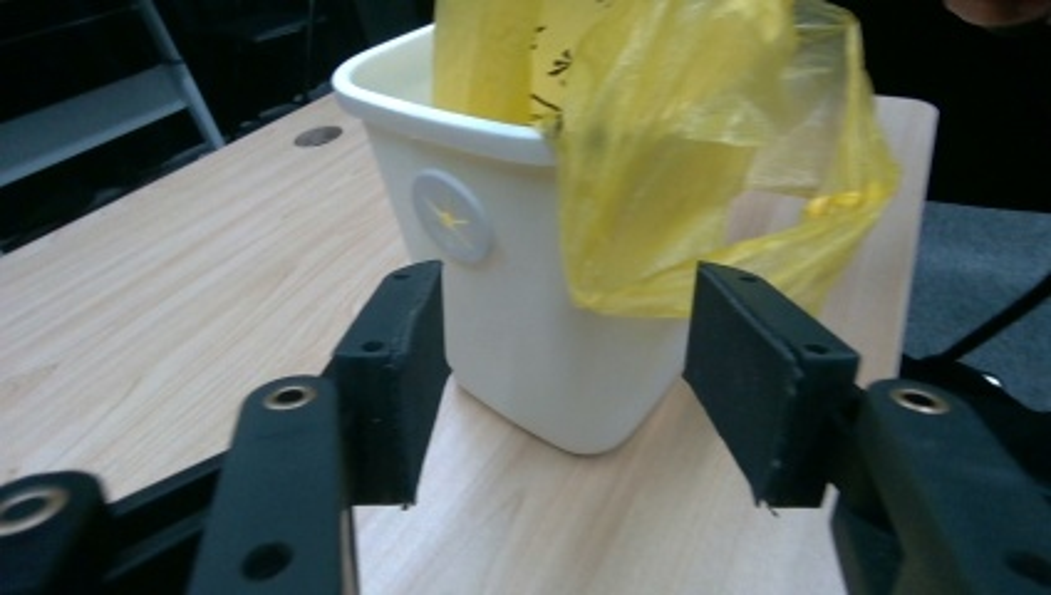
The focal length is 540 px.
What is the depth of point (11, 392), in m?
0.306
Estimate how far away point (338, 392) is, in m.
0.075
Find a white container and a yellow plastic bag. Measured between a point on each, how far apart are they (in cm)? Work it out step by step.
White container: at (571, 368), depth ≈ 19.5 cm
Yellow plastic bag: at (712, 105), depth ≈ 14.4 cm
Gap across the image ≈ 8.4 cm
Depth gap = 19.5 - 14.4 = 5.1 cm
Straight-line distance = sqrt(gap across the image^2 + depth gap^2) = sqrt(8.4^2 + 5.1^2) = 9.8 cm
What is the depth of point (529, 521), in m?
0.219
